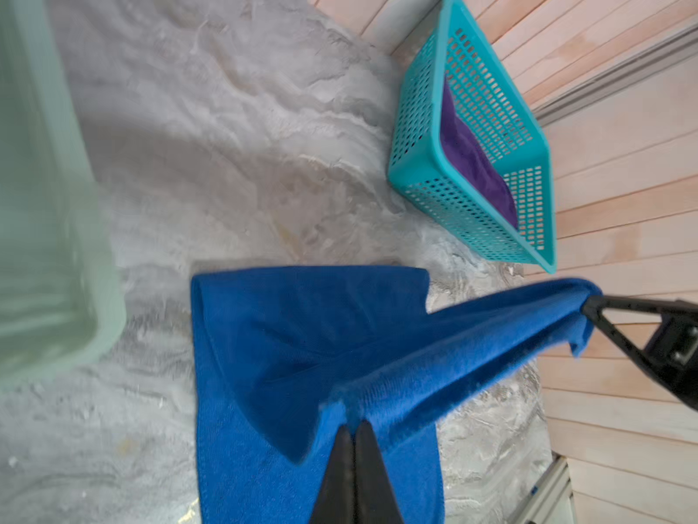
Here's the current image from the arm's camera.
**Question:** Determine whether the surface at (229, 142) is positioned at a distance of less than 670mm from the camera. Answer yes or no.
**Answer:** Yes

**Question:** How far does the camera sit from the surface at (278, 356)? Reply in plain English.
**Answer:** 260mm.

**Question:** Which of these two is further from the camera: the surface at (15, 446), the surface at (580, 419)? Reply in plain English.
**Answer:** Probably the surface at (580, 419).

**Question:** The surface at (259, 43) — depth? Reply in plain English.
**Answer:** The camera is 314mm from the surface at (259, 43).

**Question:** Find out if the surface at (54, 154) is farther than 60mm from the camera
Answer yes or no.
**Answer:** Yes

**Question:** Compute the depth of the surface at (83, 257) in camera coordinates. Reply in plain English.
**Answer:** 137mm or so.

